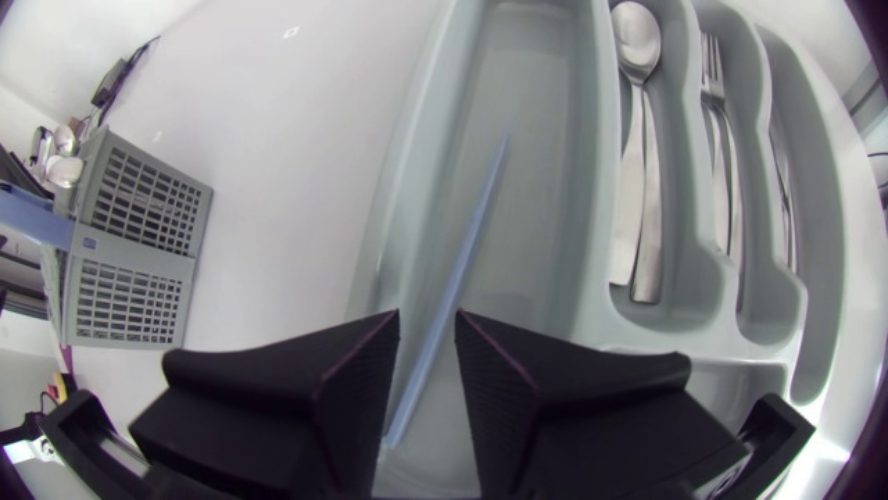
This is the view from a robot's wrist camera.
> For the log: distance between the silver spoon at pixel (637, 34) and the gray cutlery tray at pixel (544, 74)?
7.6 cm
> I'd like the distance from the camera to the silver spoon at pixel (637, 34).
14.2 cm
